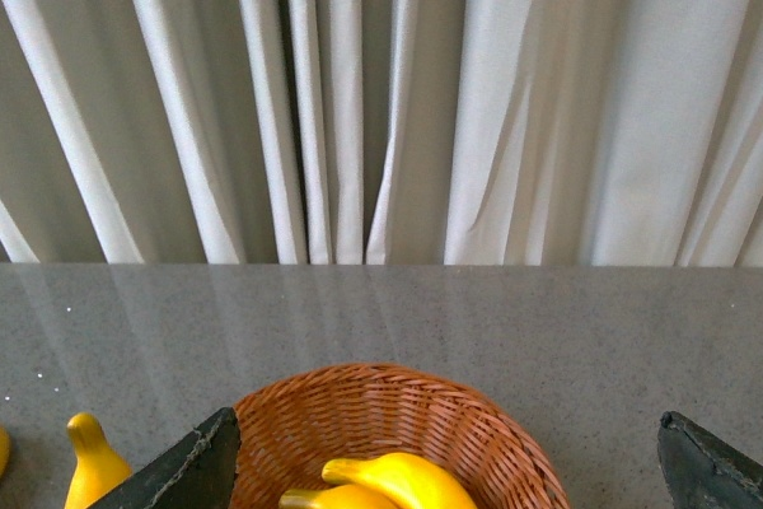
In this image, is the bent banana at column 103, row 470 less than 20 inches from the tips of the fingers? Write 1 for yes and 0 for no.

1

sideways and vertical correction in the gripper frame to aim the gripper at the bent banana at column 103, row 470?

7.5 inches to the left, 6.4 inches down

